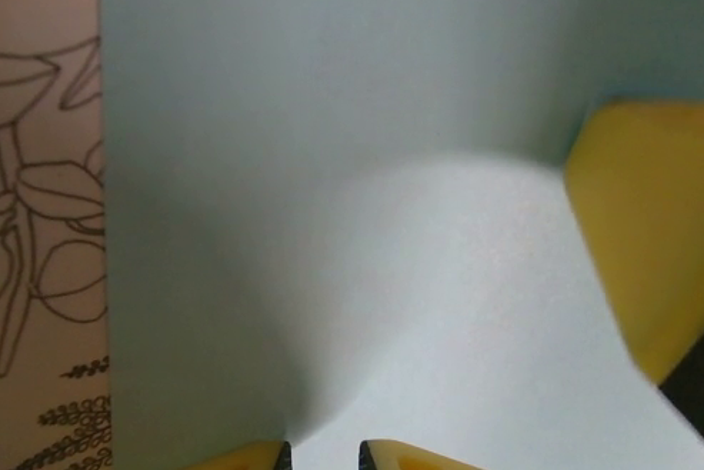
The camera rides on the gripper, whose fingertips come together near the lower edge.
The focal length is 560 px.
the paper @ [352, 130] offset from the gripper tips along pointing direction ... 6 millimeters.
